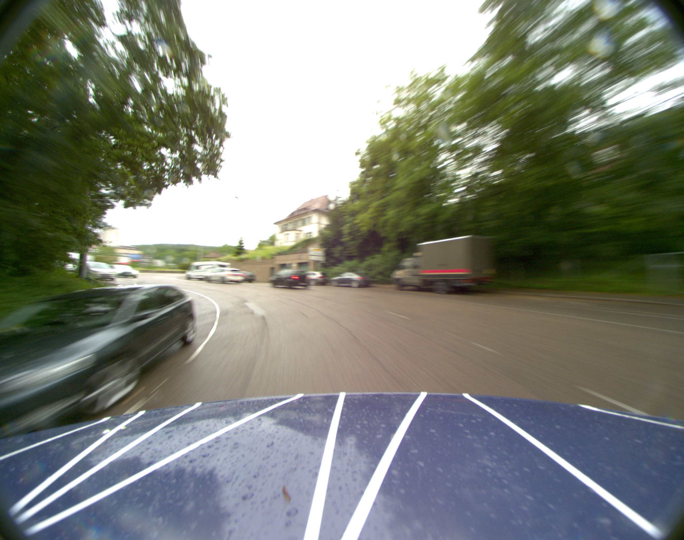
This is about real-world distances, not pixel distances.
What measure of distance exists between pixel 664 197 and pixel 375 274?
57.9ft

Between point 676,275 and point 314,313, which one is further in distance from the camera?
point 676,275

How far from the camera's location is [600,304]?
29.7 ft

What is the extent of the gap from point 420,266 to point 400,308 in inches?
232

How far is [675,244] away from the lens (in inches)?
444

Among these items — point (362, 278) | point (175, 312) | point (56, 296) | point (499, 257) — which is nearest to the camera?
point (175, 312)

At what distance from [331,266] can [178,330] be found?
28.3 meters

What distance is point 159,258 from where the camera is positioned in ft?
241

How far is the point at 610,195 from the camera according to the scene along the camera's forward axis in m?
9.12

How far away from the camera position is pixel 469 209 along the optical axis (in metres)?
14.2

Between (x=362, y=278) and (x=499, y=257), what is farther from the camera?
(x=362, y=278)

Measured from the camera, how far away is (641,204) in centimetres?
1003

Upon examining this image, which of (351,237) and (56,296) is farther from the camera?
(351,237)

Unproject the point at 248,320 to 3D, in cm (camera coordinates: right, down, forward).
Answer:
(-315, 159, 800)

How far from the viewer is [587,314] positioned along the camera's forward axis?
7.40 m

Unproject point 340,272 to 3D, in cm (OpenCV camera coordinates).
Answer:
(-30, -3, 2659)

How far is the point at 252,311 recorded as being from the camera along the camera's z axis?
9.95m

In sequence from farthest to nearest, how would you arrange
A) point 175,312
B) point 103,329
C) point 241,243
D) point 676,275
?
point 241,243 → point 676,275 → point 175,312 → point 103,329

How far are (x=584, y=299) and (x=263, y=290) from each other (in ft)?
57.8

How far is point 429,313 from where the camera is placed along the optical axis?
8.42m

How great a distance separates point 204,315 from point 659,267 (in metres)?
19.1

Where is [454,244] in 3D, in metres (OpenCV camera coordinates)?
(5.81, -1.48, 12.61)

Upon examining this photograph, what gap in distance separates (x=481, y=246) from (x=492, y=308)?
15.1 feet
